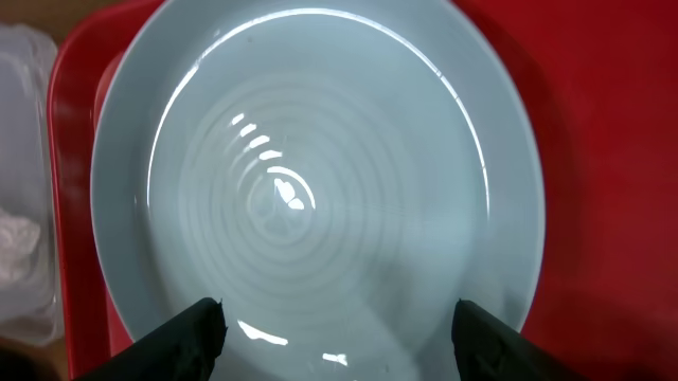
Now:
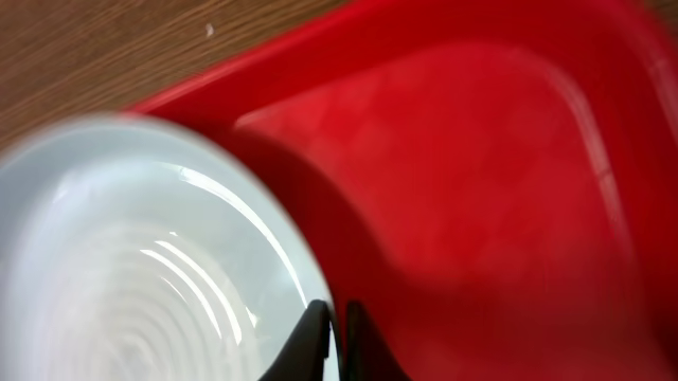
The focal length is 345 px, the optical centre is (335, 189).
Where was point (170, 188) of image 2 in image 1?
[314, 29]
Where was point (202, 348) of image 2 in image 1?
[317, 186]
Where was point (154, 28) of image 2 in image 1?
out of view
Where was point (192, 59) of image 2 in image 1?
out of view
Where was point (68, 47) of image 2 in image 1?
out of view
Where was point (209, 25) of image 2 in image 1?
out of view
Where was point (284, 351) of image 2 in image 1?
on the gripper
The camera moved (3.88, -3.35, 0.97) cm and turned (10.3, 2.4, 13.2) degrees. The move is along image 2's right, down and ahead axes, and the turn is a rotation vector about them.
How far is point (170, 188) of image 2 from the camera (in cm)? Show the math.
Same point in image 1: (314, 29)
Lens distortion: small
Corrected for the turn = (314, 29) rotated by (-10.3, -2.4, -13.2) degrees = (274, 108)
Shift in x = 274 - 170 = 104 px
Pixels from centre = 274 - 335 = -61 px
Depth = (focal length · move right - pixels from centre · move ahead) / shift = (345 · 3.88 - (-61) · 0.97) / 104 = (1338.6 - (-59.17)) / 104 = 1397.77 / 104 = 13.4 cm
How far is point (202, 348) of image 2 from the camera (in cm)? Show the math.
Same point in image 1: (317, 186)
Lens distortion: small
Corrected for the turn = (317, 186) rotated by (-10.3, -2.4, -13.2) degrees = (309, 254)
Shift in x = 309 - 202 = 107 px
Pixels from centre = 309 - 335 = -26 px
Depth = (focal length · move right - pixels from centre · move ahead) / shift = (345 · 3.88 - (-26) · 0.97) / 107 = (1338.6 - (-25.22)) / 107 = 1363.82 / 107 = 12.7 cm
